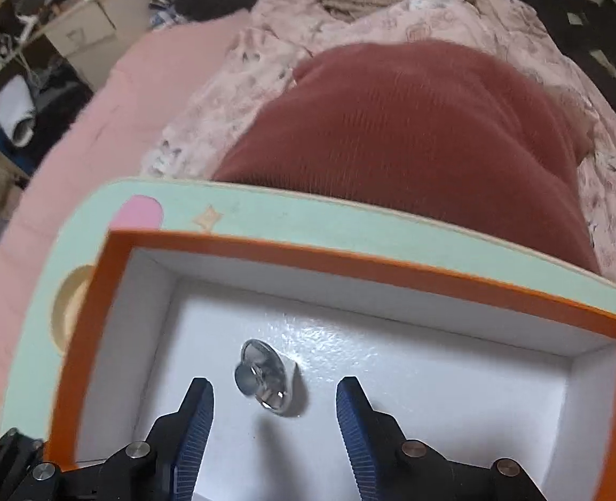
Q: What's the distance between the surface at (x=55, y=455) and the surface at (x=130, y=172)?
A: 23.6 in
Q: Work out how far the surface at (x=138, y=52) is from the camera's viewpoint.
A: 35.1 in
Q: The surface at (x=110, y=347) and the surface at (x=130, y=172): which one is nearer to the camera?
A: the surface at (x=110, y=347)
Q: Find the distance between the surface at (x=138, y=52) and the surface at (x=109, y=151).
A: 21.5 in
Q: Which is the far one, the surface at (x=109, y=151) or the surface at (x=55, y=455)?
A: the surface at (x=109, y=151)
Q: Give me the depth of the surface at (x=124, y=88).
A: 30.4 in
